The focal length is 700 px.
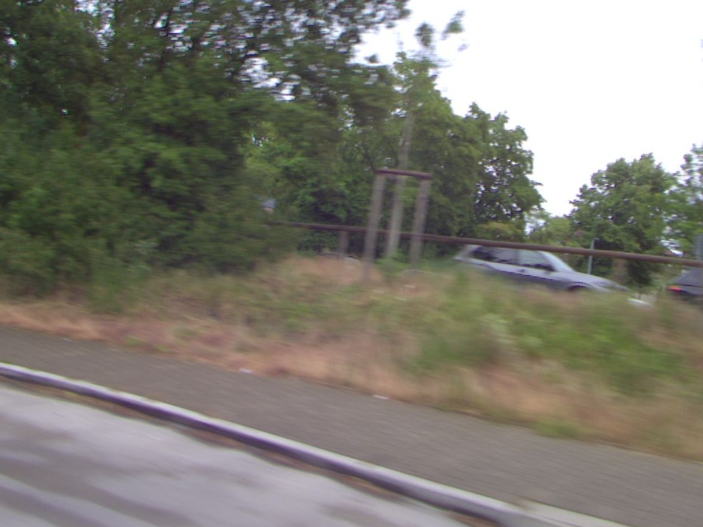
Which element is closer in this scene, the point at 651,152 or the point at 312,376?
the point at 312,376

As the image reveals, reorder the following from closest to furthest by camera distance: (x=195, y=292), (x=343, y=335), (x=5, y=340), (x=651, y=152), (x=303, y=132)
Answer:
(x=5, y=340), (x=343, y=335), (x=195, y=292), (x=303, y=132), (x=651, y=152)

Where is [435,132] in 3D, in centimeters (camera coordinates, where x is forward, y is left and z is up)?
(3293, -395, 594)

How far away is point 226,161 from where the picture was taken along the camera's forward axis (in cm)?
1226

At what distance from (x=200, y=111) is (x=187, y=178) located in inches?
49.8

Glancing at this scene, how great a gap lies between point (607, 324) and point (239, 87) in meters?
7.66

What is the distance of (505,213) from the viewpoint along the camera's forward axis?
1824 inches

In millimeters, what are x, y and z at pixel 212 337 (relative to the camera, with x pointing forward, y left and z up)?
(9472, 1895, -969)

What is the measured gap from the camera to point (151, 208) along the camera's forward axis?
458 inches

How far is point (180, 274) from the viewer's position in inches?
450

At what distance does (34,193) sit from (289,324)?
4639 mm

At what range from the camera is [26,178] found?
37.7 ft

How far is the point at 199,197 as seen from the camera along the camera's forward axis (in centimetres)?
1200

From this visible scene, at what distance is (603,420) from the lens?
7235 mm

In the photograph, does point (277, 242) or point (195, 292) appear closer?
point (195, 292)

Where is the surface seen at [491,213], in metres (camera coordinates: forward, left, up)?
(46.61, -9.37, 3.20)

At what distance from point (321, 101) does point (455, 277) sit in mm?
5465

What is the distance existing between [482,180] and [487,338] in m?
36.3

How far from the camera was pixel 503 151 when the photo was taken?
41688 millimetres

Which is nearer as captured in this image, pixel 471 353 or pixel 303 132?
pixel 471 353

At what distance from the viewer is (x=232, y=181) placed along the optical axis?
12.3 m

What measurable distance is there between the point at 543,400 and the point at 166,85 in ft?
28.8

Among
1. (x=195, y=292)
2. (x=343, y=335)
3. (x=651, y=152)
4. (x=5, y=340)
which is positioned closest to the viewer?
(x=5, y=340)
